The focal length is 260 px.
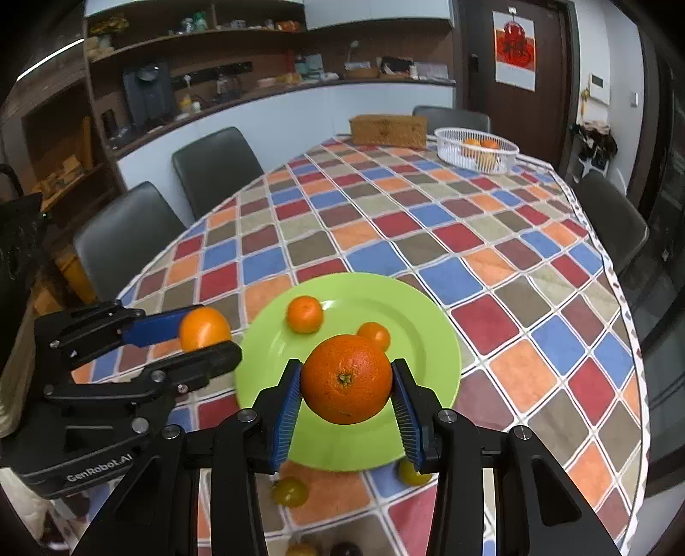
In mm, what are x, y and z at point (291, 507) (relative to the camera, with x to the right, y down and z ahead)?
(-43, 167, 154)

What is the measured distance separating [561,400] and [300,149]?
1.73 meters

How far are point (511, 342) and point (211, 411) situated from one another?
1.089 feet

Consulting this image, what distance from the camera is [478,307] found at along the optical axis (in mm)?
289

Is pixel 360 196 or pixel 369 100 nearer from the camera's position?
pixel 360 196

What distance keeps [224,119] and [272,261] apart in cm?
103.2

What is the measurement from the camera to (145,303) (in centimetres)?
35.7

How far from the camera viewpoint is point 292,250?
1.307ft

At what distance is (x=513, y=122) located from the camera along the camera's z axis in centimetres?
146.6

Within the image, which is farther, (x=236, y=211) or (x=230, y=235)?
(x=236, y=211)

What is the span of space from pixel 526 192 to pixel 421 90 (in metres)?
1.36

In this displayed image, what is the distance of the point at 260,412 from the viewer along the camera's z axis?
0.08 metres

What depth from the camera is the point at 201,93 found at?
3.413ft

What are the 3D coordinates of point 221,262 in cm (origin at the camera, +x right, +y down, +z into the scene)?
(-20.7, -5.3, 40.3)

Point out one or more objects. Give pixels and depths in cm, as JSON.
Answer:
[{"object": "rougher orange", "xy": [346, 379], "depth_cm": 10.1}]

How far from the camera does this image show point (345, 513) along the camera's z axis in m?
0.16

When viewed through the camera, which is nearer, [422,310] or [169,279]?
[422,310]

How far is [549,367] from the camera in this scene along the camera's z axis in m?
0.22
